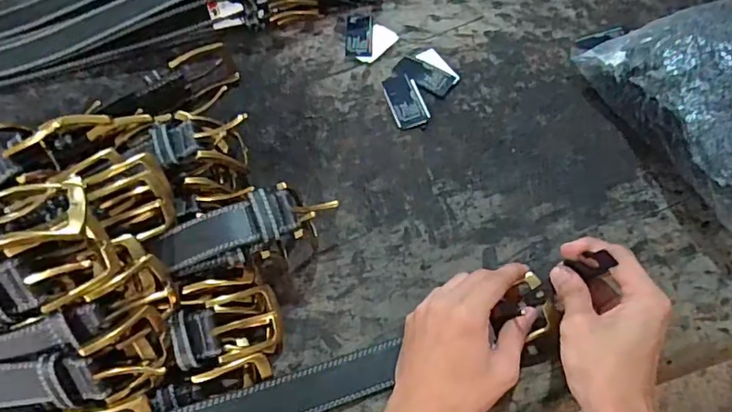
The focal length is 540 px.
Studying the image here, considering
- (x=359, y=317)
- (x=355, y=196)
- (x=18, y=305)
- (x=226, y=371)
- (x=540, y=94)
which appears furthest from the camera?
(x=540, y=94)

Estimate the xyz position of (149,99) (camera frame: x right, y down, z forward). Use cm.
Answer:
(-19.7, -9.7, 50.0)

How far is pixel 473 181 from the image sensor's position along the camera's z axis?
0.492 m

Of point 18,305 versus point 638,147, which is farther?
point 638,147

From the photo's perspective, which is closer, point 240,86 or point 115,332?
point 115,332

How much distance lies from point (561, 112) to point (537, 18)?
0.406 ft

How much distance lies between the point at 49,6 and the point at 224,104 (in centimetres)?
21.0

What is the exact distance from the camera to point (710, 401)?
46.11 inches

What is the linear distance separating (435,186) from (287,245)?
143 mm

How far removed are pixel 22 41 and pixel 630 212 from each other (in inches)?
23.60

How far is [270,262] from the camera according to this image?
45.2 cm

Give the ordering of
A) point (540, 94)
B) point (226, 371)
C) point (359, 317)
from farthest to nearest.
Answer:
1. point (540, 94)
2. point (359, 317)
3. point (226, 371)

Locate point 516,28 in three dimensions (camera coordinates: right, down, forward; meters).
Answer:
(0.159, -0.187, 0.573)

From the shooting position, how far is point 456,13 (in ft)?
1.921

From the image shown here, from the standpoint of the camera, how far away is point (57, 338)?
348 millimetres

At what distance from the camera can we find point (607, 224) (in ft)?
1.546

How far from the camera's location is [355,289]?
448 mm

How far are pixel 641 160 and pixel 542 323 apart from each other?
0.206 metres

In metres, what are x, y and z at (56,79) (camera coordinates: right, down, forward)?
(-0.302, -0.124, 0.539)

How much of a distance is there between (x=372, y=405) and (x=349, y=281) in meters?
0.099

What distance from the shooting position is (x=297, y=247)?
45.8cm

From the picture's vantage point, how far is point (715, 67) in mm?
440

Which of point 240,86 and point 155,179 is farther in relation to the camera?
point 240,86
